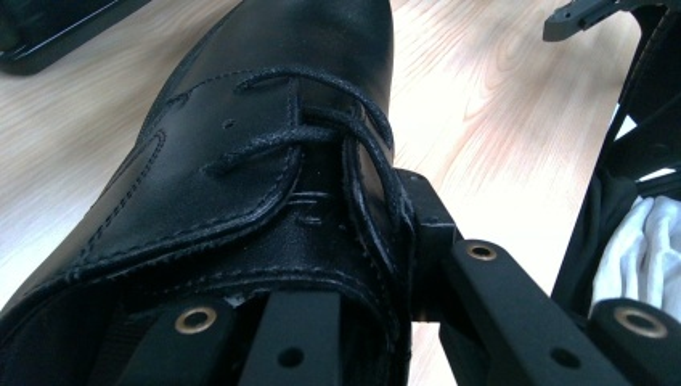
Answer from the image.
Q: How much distance separates the camera from the spot at pixel (585, 26)? Give it in metres. Answer in a sentence.
A: The spot at pixel (585, 26) appears at a camera distance of 0.214 m.
Q: Does the spot at pixel (63, 282) lie farther from the camera than the spot at pixel (569, 143)? True or false?
A: False
Q: hey which is further back, the spot at pixel (668, 227) or the spot at pixel (611, 36)
Answer in a sentence.
A: Of the spot at pixel (668, 227) and the spot at pixel (611, 36), the more distant from the viewpoint is the spot at pixel (611, 36).
Q: For this image, determine the depth of the spot at pixel (627, 246). Give it in metres. Answer in a sentence.
A: Along the camera's viewing axis, the spot at pixel (627, 246) is 0.276 m out.
Q: What depth does the camera see the spot at pixel (183, 238) at? Give it in metres. Answer in a sentence.
A: The picture puts the spot at pixel (183, 238) at a depth of 0.065 m.
